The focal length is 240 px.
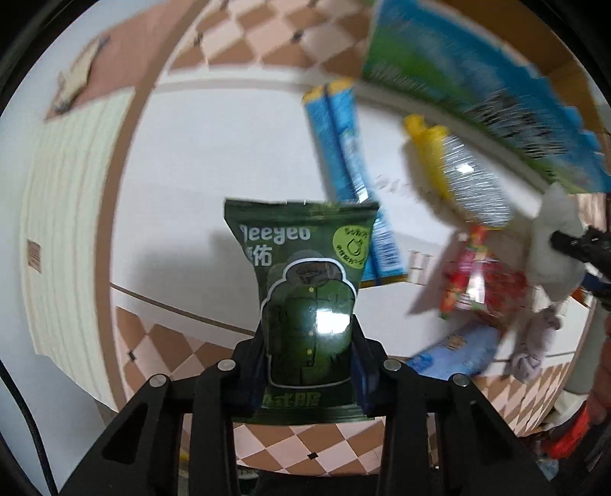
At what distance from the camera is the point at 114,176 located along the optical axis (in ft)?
0.479

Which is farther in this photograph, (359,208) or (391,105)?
(391,105)

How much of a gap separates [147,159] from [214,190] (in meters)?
0.074

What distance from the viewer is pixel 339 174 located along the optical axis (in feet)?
0.468

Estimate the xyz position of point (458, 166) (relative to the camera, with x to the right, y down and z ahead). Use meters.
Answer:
(0.117, -0.073, 0.144)

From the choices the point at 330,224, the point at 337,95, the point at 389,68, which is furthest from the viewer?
the point at 337,95

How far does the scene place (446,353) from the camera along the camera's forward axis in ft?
0.537

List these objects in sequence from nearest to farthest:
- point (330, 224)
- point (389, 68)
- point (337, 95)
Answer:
point (330, 224) → point (389, 68) → point (337, 95)

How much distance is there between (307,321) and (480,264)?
0.518ft

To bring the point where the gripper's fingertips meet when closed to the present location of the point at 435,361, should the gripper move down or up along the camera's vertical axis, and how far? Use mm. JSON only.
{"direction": "down", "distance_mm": 52}

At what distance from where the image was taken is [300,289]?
0.087 m

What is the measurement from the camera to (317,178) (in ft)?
0.491

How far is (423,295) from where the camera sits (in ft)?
0.519

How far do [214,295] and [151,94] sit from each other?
19.7cm

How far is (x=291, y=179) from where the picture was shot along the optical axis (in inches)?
5.89

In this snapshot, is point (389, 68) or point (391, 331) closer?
point (389, 68)

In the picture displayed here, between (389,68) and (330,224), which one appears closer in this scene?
(330,224)

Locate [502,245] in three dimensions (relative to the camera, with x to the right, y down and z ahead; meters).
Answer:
(0.174, -0.012, 0.154)

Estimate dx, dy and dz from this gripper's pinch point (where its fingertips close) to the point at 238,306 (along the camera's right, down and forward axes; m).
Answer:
(-0.049, -0.002, 0.028)

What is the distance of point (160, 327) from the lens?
0.523 ft

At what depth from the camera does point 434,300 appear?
0.521 feet

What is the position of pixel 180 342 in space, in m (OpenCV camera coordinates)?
(-0.102, 0.066, 0.161)

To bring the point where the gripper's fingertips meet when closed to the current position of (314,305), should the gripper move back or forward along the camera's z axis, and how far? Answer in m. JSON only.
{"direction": "back", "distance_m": 0.044}

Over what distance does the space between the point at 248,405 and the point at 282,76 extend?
0.203 meters

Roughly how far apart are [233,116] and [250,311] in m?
0.145

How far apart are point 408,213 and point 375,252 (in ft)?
0.133

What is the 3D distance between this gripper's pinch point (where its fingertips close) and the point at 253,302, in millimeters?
46
